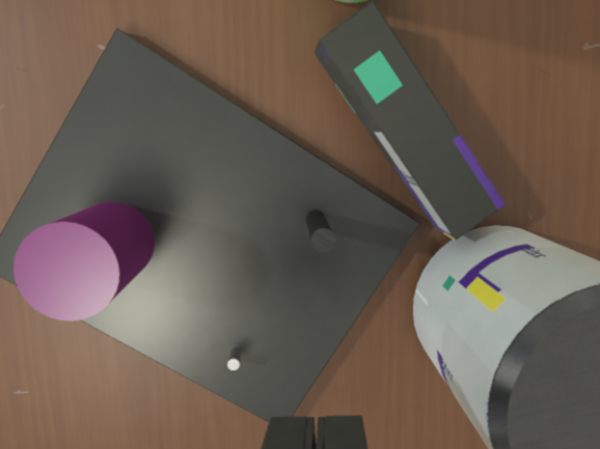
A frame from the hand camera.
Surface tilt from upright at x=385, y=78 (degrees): 90°
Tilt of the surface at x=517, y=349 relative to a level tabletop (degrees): 46°
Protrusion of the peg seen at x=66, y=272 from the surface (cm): 6 cm
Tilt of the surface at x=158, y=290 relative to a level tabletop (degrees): 0°
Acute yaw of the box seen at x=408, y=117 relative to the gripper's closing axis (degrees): 56°
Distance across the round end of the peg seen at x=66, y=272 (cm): 3 cm
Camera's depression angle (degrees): 81°
